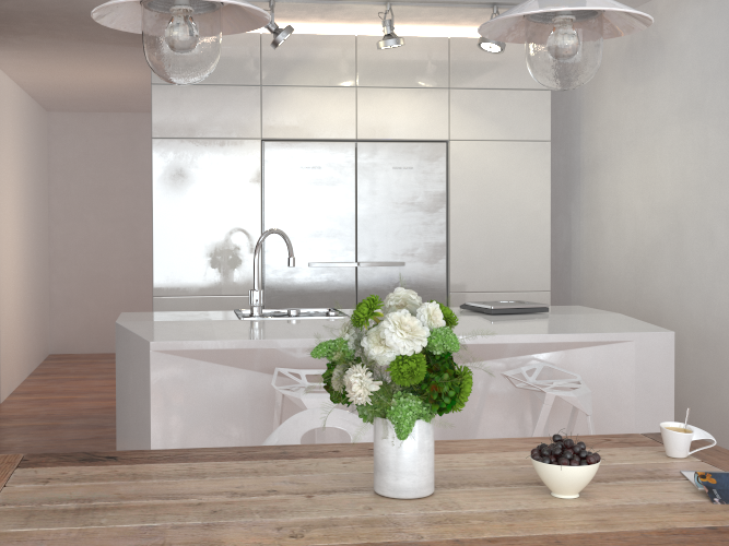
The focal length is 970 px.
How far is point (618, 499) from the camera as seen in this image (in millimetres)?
2081

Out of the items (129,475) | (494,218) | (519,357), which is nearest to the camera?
(129,475)

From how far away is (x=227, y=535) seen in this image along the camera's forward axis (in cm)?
180

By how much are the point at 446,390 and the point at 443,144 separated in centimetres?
396

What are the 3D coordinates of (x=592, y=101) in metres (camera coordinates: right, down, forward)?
(1.38, -1.05, 5.97)

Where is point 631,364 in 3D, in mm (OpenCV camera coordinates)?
(1085, 371, 4048)

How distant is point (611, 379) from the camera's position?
4.04 metres

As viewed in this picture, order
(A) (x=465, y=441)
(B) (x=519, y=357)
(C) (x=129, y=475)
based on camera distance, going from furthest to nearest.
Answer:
(B) (x=519, y=357) > (A) (x=465, y=441) > (C) (x=129, y=475)

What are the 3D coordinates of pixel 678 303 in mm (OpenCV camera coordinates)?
(1583, 150, 5028)

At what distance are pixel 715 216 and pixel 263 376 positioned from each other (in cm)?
231

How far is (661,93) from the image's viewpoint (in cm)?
515

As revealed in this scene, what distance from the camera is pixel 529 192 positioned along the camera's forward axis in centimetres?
594

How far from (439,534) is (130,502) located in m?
0.65

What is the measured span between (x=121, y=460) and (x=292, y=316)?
78.0 inches

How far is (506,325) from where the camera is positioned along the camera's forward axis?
416 cm

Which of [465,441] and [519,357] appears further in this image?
[519,357]

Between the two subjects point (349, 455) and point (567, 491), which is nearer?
point (567, 491)

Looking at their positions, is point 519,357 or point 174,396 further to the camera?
point 519,357

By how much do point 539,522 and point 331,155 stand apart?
401cm

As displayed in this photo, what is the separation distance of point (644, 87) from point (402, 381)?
150 inches

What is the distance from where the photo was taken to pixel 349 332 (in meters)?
2.06

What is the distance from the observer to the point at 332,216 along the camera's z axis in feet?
18.8

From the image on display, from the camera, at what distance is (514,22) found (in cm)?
224
